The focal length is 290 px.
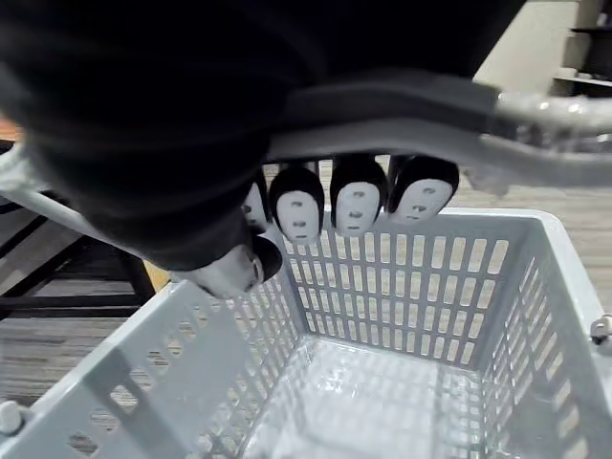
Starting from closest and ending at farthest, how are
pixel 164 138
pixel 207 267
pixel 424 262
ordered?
pixel 164 138 → pixel 207 267 → pixel 424 262

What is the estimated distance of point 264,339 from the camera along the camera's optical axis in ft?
1.039

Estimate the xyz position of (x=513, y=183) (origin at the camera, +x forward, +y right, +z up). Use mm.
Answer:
(64, 48, 13)

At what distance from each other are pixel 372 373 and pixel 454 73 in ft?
1.103

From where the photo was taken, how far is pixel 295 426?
1.005 feet

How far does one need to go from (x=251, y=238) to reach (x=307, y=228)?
0.061 feet

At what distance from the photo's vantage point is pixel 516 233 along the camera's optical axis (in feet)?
0.733

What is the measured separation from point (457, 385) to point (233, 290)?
32.8cm

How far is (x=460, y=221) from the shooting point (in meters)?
0.246

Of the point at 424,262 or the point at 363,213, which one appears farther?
the point at 424,262

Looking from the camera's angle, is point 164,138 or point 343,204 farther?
point 343,204

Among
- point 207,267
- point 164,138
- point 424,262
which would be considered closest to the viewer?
point 164,138

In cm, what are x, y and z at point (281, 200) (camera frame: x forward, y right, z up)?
(8.5, -0.5, 1.2)

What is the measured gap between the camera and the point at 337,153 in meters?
0.071

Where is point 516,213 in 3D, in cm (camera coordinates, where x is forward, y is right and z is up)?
(22.0, 16.7, 2.1)

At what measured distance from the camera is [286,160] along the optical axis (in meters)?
0.078

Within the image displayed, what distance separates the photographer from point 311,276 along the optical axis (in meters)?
0.335

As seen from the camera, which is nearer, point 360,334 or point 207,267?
point 207,267

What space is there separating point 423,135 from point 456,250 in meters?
0.229

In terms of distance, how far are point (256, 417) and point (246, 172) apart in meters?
0.313

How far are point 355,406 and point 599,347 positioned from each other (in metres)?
0.255

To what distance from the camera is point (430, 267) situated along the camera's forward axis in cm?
27.4

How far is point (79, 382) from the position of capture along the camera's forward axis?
150mm
